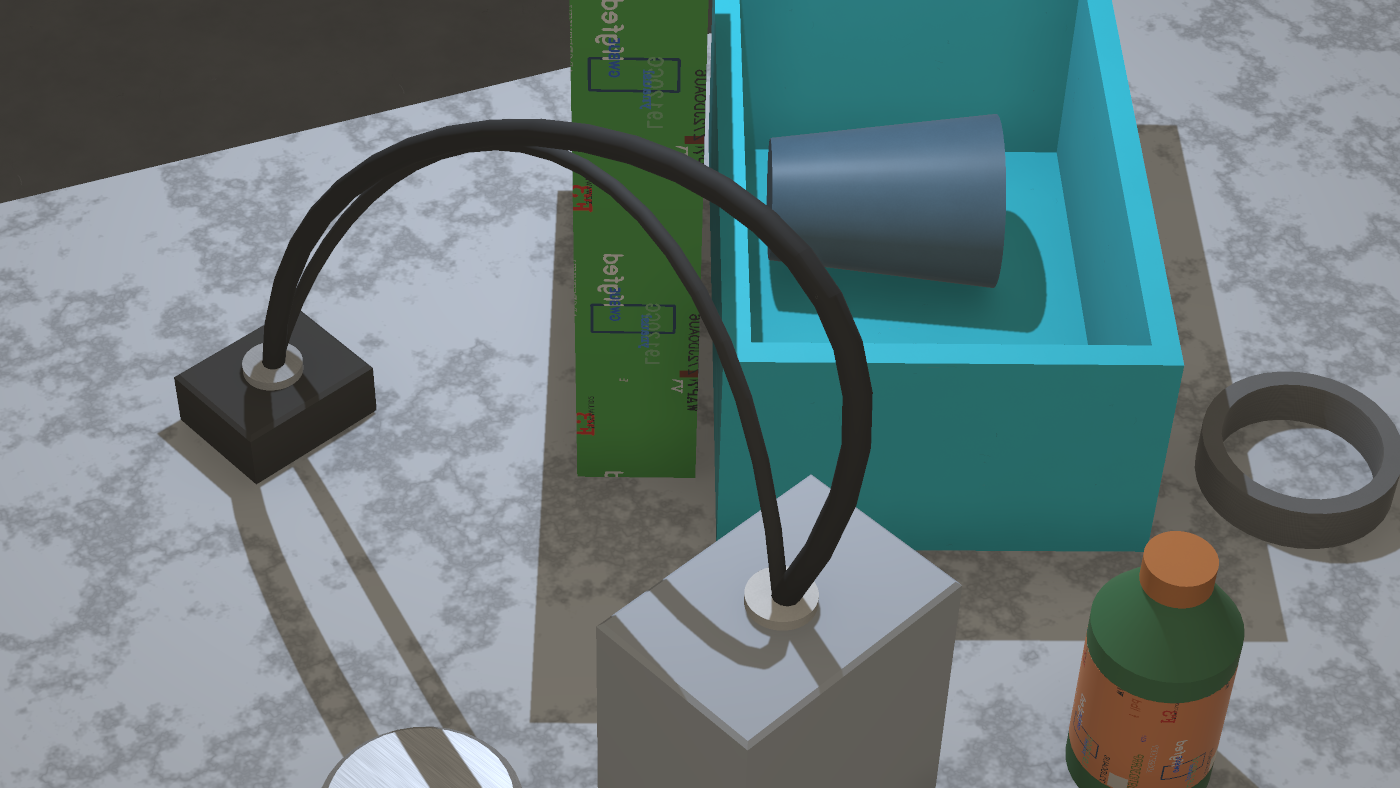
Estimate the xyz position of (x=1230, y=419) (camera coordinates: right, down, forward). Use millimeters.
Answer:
(255, 12, 1305)

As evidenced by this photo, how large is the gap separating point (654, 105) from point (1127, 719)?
0.320m

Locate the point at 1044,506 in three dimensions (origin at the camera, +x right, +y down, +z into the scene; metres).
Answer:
(0.157, 0.051, 1.238)

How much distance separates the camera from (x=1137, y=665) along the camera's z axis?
1.090 m

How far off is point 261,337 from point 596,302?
0.191 meters

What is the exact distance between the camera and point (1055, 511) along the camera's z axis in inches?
48.83

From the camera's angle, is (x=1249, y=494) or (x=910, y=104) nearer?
(x=1249, y=494)

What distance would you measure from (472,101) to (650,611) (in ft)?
1.711

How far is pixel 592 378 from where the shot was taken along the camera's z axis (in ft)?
4.071

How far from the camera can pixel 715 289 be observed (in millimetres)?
1304

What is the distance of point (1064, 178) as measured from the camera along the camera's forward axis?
4.708ft

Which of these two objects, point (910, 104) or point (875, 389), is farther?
point (910, 104)

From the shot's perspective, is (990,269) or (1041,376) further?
(990,269)

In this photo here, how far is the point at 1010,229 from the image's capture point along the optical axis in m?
1.417

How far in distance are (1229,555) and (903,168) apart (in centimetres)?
24.6

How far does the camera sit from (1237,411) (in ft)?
4.286

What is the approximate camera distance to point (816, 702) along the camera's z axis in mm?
1017
